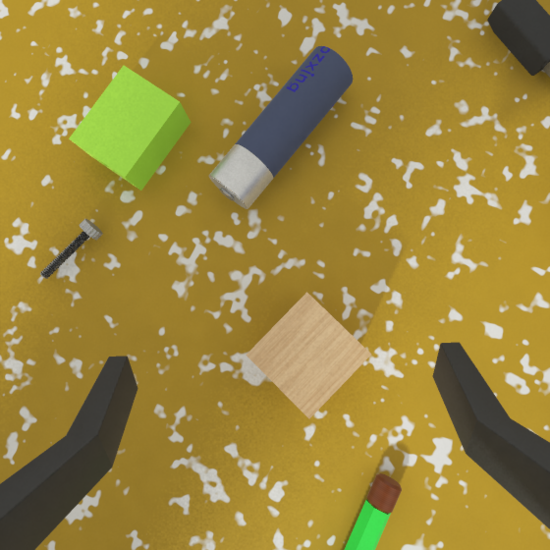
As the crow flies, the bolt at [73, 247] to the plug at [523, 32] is 8 inches.
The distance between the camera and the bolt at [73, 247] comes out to 7 inches.
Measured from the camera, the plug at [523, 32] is 7 inches away.
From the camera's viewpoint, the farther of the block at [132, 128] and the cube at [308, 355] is the block.
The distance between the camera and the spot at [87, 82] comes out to 8 inches.
